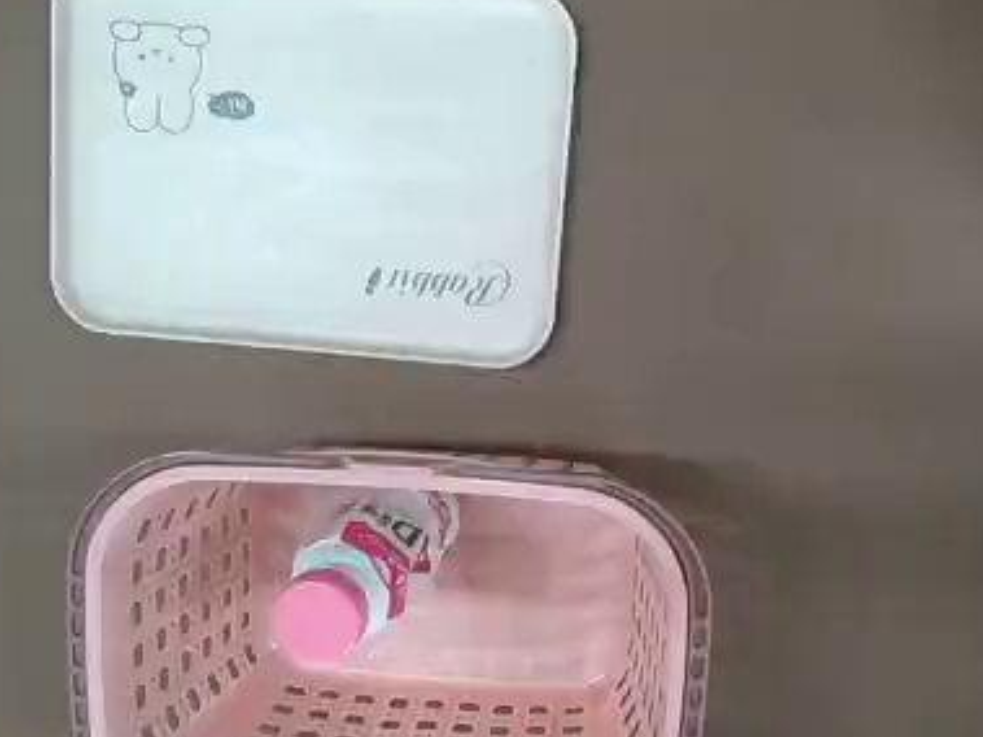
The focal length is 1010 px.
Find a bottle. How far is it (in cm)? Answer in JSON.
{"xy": [356, 579], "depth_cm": 44.9}
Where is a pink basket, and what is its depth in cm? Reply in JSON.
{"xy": [512, 730], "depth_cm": 61.5}
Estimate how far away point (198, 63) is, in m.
0.591
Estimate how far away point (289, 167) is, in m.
0.600
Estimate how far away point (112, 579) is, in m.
0.478
